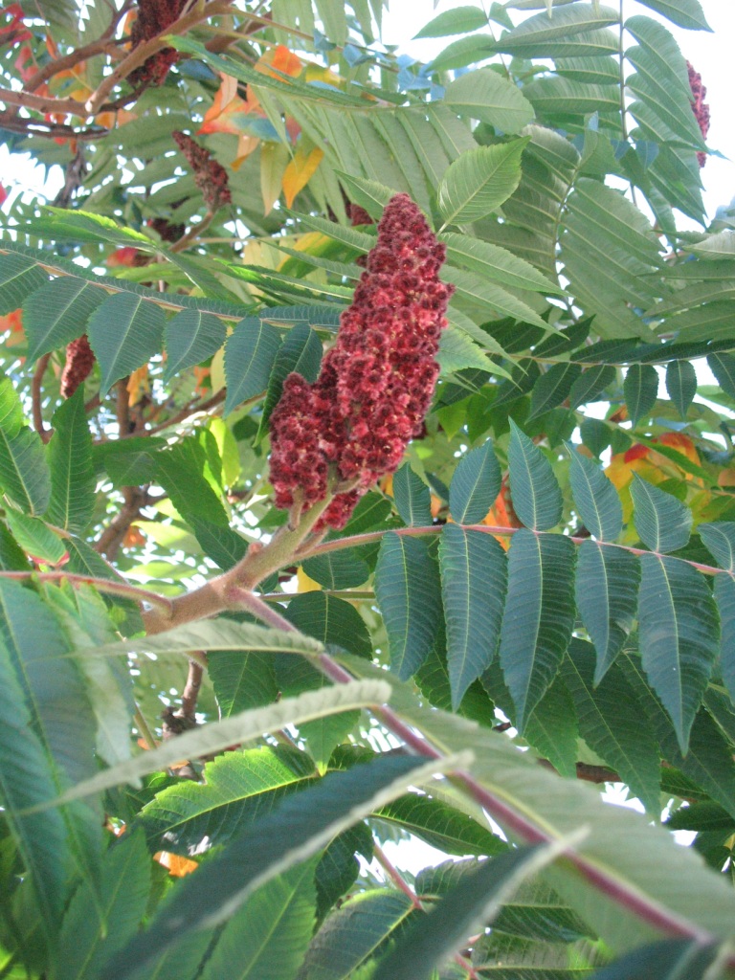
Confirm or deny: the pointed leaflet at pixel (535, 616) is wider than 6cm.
No
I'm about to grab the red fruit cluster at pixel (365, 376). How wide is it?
Around 5.4cm across.
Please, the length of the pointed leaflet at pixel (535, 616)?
About 9.2cm, I think.
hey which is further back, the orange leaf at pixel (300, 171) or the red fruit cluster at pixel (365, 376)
The orange leaf is further.
